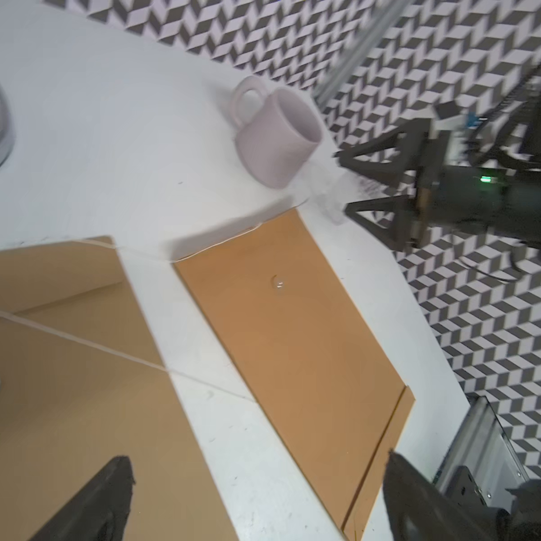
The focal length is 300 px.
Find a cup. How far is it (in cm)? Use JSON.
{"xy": [277, 139], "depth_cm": 40.3}
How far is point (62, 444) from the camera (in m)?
0.213
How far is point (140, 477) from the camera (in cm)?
23.2
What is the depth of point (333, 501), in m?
0.321
